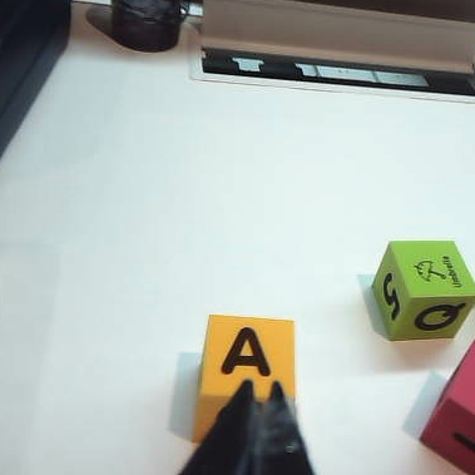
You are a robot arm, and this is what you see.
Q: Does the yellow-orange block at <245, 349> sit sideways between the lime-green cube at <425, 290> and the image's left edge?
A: yes
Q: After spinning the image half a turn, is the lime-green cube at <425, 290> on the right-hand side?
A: no
